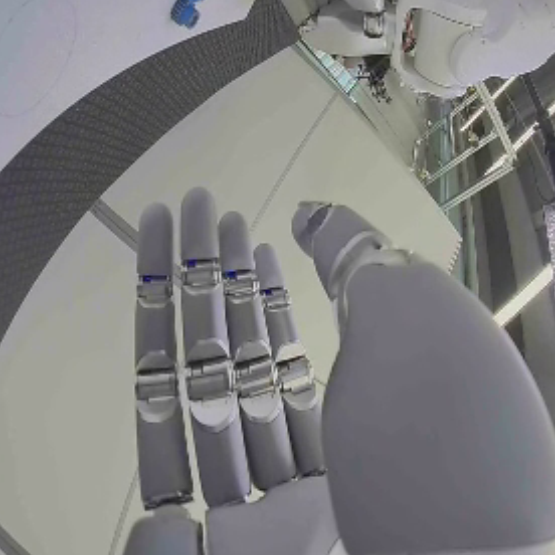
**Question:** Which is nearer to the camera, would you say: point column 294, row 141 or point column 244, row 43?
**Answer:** point column 244, row 43

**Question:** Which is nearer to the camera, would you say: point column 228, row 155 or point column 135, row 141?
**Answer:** point column 135, row 141

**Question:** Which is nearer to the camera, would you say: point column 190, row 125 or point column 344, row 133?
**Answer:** point column 190, row 125

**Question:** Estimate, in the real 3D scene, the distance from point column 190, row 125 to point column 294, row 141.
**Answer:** ~20 inches

